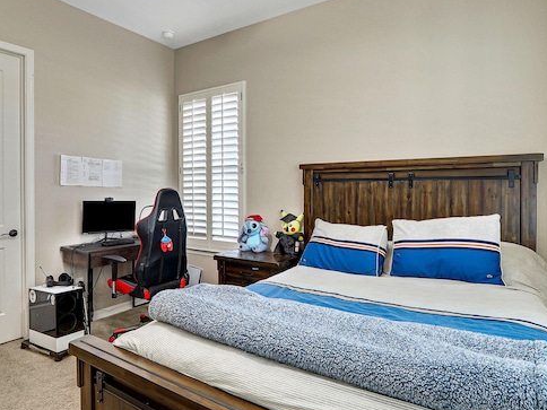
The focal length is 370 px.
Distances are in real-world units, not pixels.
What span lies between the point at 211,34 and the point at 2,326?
10.8 ft

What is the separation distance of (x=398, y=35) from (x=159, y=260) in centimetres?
252

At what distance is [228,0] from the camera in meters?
3.13

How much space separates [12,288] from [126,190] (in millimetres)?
1308

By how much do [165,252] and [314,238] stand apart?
1.14 meters

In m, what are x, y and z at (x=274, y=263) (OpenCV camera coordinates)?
(0.00, 0.45, 2.84)

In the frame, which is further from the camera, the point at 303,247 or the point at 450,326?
the point at 303,247

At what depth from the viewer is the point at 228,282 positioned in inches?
122

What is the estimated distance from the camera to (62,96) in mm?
3119

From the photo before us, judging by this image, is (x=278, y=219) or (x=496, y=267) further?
(x=278, y=219)

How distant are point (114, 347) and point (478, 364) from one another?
1170 millimetres

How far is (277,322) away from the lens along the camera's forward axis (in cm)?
120

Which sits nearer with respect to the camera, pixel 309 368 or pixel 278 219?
pixel 309 368

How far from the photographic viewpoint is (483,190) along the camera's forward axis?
8.33 feet

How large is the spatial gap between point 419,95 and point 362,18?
820 millimetres

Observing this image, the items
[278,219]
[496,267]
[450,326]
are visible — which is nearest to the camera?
[450,326]

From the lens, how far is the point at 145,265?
2.67 meters

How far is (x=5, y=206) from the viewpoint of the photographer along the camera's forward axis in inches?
111

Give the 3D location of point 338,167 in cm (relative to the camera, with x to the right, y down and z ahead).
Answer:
(53, -31, 303)

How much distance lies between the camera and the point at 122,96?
11.9ft

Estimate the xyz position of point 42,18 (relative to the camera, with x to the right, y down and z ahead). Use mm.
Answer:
(-1962, -1582, 2949)

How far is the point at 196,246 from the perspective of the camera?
401 centimetres

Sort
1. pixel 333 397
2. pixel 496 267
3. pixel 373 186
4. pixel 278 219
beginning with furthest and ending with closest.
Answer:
pixel 278 219 > pixel 373 186 > pixel 496 267 > pixel 333 397
